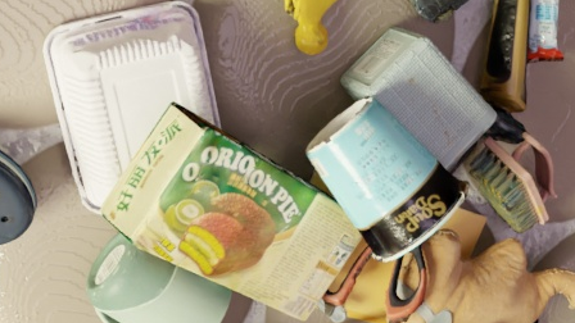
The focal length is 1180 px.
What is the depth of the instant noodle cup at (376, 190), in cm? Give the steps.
Endpoints: (328, 123), (437, 233)
Physical span ~ 13.7 cm
Span in pixels = sqrt((437 - 328)**2 + (233 - 123)**2) = 155 px
Depth = focal length * physical span / span in pixels = 1180 * 13.7 / 155 = 104.3 cm
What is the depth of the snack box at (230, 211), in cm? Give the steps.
Endpoints: (131, 160), (338, 284)
Physical span ~ 21.1 cm
Span in pixels = sqrt((338 - 131)**2 + (284 - 160)**2) = 241 px
Depth = focal length * physical span / span in pixels = 1180 * 21.1 / 241 = 103.3 cm
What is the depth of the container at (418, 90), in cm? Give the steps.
Endpoints: (367, 49), (476, 142)
Physical span ~ 13.5 cm
Span in pixels = sqrt((476 - 367)**2 + (142 - 49)**2) = 143 px
Depth = focal length * physical span / span in pixels = 1180 * 13.5 / 143 = 111.4 cm
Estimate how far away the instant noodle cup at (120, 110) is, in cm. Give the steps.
Endpoints: (60, 25), (100, 209)
Physical span ~ 16.3 cm
Span in pixels = sqrt((100 - 60)**2 + (209 - 25)**2) = 188 px
Depth = focal length * physical span / span in pixels = 1180 * 16.3 / 188 = 102.3 cm
